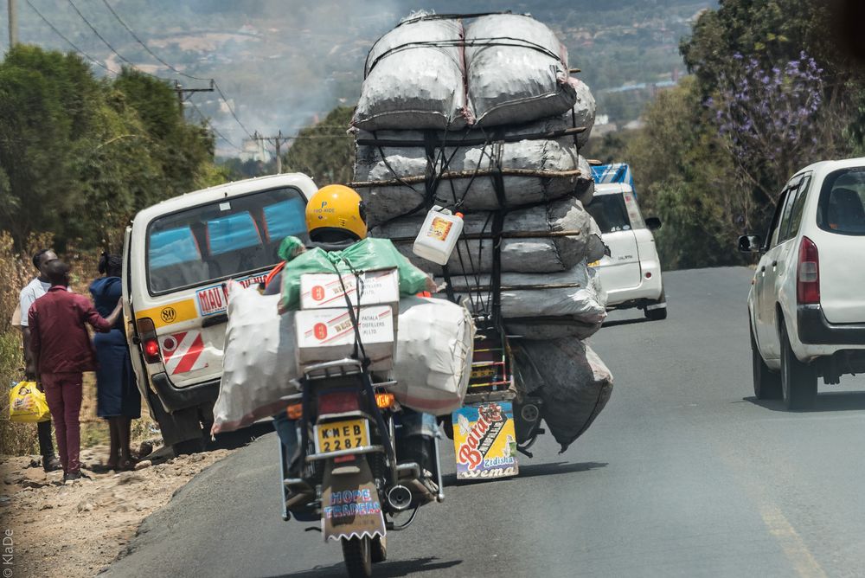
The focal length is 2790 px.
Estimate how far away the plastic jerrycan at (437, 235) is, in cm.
1635.9
